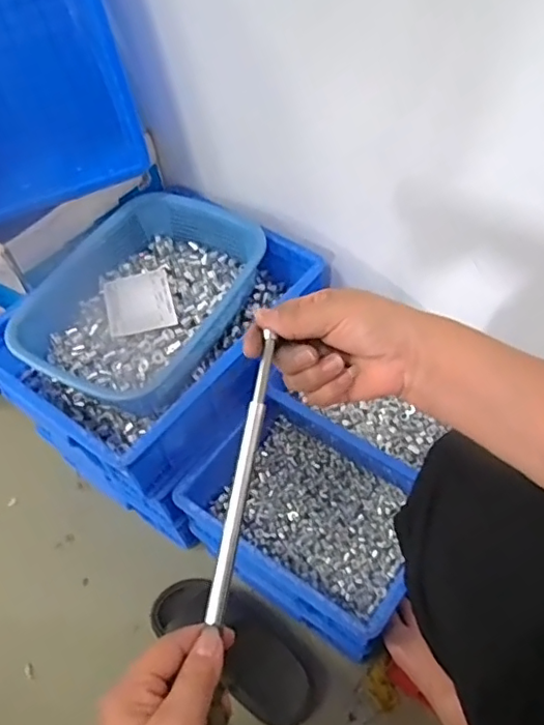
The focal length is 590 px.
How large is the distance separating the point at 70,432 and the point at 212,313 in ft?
0.793

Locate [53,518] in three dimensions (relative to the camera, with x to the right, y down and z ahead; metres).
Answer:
(-0.356, 0.255, 0.978)

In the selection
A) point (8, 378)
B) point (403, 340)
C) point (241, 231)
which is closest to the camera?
point (403, 340)

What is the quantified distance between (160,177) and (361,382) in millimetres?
662

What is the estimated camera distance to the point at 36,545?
954mm

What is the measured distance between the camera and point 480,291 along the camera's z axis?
0.774 metres

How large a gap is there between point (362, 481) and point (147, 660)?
21.02 inches

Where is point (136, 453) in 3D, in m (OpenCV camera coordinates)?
(-0.155, 0.104, 0.687)

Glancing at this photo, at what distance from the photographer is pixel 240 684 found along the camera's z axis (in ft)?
2.488

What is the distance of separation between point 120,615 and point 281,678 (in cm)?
26.9

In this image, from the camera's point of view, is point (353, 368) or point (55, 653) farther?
point (55, 653)

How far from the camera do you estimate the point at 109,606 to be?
89.4 cm

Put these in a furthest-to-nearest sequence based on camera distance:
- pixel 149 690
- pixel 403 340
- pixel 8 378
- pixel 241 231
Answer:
pixel 241 231 → pixel 8 378 → pixel 403 340 → pixel 149 690

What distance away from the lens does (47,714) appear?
2.641 ft

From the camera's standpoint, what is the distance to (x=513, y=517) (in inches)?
17.13

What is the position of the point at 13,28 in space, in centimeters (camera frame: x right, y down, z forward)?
(-32.2, -41.8, 78.0)

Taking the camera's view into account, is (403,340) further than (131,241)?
No

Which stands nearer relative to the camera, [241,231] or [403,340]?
[403,340]

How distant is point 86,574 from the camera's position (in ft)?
3.014

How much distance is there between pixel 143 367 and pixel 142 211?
0.914ft

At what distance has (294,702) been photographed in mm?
758

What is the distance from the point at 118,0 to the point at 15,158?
0.826 feet

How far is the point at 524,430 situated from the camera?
37.7 centimetres
